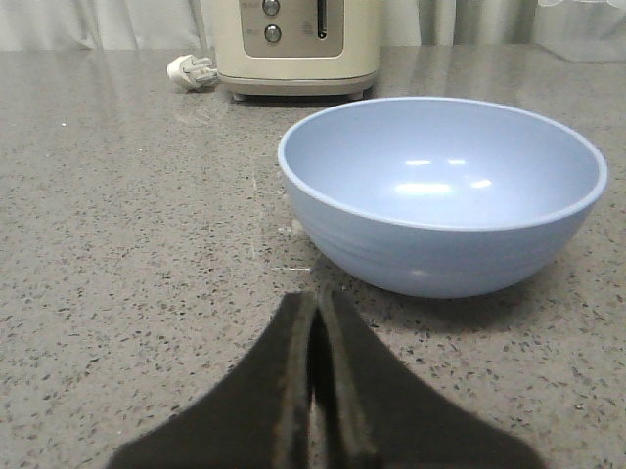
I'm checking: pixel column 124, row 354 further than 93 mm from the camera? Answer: yes
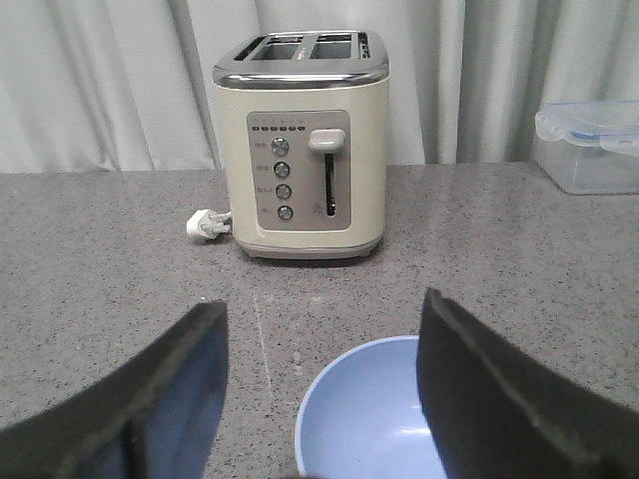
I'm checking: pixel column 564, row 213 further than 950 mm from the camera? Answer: no
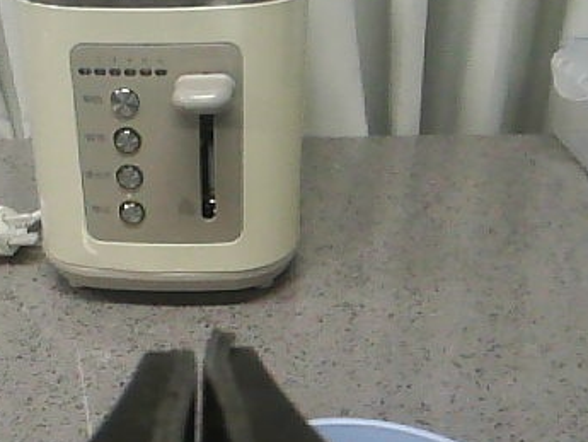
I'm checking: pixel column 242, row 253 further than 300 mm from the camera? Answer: yes
